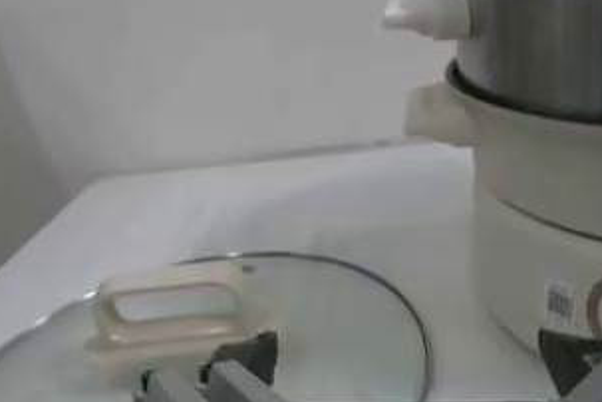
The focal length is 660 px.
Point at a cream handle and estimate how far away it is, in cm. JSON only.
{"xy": [225, 327], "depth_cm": 36.9}
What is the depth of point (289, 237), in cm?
55.2
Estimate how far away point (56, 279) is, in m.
0.523
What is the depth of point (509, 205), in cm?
34.9
